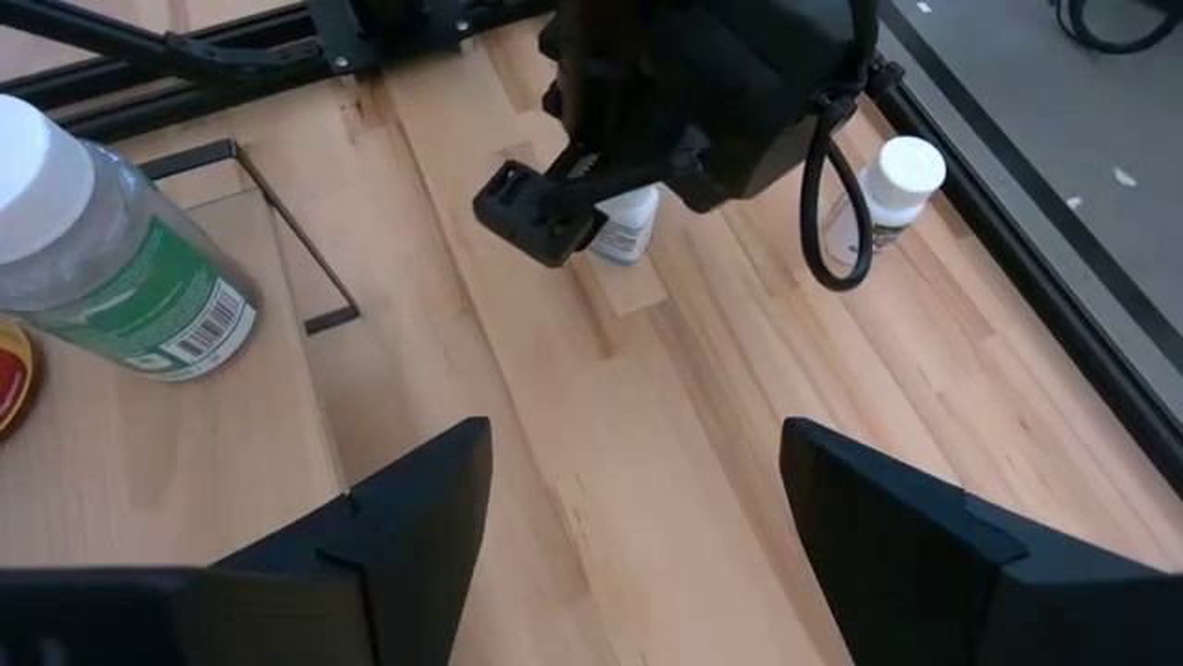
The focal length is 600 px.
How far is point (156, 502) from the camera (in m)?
0.243
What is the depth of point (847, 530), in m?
0.084
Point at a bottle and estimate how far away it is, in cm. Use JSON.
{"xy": [121, 280], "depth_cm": 19.6}
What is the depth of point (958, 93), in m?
1.581
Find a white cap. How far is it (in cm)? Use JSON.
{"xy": [906, 172], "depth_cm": 38.4}
